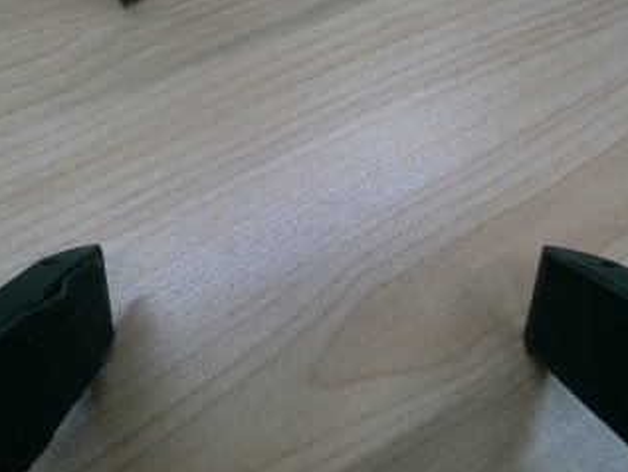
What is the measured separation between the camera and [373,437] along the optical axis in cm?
8.9

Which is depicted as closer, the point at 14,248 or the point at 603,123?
the point at 14,248

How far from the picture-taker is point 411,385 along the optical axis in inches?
3.70

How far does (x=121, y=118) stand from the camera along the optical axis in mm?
120

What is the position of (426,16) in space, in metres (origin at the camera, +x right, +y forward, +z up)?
(0.038, 0.149, 0.074)

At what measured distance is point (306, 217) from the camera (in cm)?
11.0

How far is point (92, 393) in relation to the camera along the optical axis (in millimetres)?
87

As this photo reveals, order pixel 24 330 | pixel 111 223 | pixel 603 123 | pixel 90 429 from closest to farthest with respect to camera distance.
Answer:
pixel 24 330 < pixel 90 429 < pixel 111 223 < pixel 603 123

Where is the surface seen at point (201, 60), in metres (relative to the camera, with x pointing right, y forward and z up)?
(-0.036, 0.133, 0.055)

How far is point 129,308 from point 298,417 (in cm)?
4.5

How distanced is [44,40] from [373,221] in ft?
0.40

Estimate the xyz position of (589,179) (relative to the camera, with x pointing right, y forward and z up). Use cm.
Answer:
(7.4, 12.3, 1.5)

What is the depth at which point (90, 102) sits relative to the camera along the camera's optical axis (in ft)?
0.40

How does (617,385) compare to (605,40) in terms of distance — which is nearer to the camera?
(617,385)

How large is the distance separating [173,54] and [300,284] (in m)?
0.09

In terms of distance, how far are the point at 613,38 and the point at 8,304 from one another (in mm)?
185

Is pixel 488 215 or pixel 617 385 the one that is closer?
pixel 617 385

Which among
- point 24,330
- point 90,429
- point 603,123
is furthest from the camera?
point 603,123

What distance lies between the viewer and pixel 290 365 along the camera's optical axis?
9.4cm

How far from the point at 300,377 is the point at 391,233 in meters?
0.04

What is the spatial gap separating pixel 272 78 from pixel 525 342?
9.9 cm

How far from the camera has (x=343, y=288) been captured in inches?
4.04

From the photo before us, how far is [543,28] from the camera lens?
150 mm
